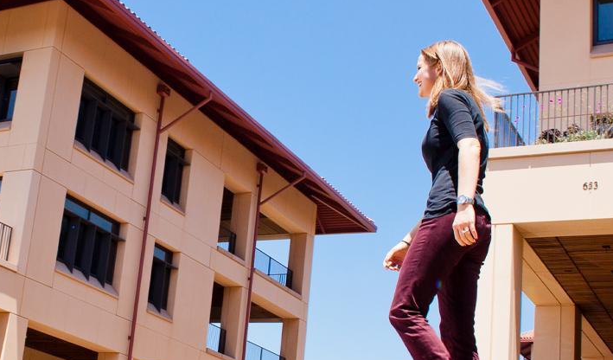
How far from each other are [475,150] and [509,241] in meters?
10.9

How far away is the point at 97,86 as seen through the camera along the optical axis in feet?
75.4

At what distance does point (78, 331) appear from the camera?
2143 cm

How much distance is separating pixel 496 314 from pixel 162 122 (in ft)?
41.5

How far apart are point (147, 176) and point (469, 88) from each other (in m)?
19.8

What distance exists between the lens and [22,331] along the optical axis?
19.8 meters

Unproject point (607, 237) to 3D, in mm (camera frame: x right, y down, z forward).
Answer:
(4748, 945, 16382)

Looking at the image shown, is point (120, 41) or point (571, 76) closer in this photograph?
point (571, 76)

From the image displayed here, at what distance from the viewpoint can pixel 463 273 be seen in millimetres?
4925

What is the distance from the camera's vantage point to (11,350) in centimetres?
1930

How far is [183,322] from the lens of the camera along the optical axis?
25.7m

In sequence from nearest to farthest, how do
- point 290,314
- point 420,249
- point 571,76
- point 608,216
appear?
point 420,249, point 608,216, point 571,76, point 290,314

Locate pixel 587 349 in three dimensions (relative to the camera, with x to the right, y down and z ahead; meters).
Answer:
(6.86, 4.20, 25.02)

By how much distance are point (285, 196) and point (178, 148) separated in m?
6.01

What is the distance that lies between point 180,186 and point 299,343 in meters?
7.74

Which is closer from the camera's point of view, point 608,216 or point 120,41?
point 608,216

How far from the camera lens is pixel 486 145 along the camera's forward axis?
205 inches

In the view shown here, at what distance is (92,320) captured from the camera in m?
22.0

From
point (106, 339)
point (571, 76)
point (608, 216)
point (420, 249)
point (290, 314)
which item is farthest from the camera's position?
point (290, 314)

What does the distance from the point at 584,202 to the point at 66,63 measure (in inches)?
461

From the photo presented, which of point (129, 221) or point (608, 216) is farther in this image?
point (129, 221)

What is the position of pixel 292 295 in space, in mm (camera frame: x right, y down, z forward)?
(-456, 3696, 31445)

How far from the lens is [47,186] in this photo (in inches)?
816
